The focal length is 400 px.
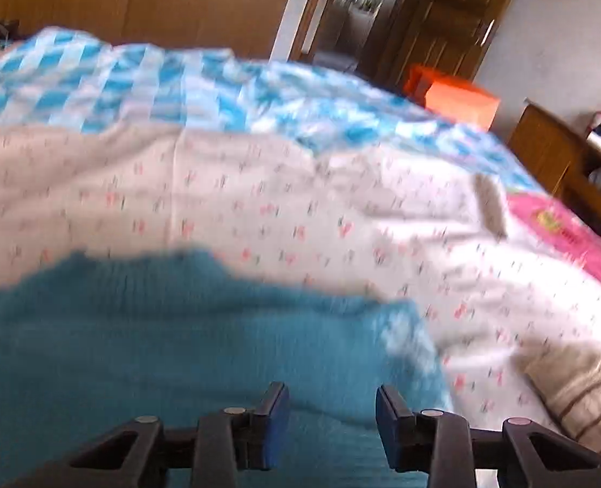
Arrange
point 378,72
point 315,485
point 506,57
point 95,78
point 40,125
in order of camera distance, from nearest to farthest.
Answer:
point 315,485 < point 40,125 < point 95,78 < point 506,57 < point 378,72

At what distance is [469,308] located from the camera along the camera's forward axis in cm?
34.1

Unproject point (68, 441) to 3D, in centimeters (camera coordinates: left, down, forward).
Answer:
(13.1, 10.2, 17.4)

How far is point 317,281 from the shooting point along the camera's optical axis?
1.150 ft

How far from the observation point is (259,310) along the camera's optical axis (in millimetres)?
286

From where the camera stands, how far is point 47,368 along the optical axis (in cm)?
20.3

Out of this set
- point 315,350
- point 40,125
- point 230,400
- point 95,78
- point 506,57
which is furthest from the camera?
point 506,57

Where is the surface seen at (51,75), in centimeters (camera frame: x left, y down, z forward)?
(50.3, -35.6, 64.6)

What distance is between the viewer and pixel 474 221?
0.55 meters

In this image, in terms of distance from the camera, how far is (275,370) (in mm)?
252

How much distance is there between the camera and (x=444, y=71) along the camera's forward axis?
7.830ft

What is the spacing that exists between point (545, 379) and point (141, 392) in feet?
1.00

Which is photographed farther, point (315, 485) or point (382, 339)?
point (382, 339)

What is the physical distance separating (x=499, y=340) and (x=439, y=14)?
279.5cm

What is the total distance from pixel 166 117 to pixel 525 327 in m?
0.53

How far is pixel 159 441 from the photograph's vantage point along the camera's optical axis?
0.274ft

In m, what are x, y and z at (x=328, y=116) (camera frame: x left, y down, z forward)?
(-0.047, -0.235, 0.709)

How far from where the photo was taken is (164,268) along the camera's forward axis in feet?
0.99

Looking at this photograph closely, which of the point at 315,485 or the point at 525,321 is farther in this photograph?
the point at 525,321

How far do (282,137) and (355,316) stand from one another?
348mm

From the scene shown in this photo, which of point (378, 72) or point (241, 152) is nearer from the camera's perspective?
point (241, 152)

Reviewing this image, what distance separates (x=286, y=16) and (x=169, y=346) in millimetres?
2234

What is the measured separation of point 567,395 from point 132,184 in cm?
43.8
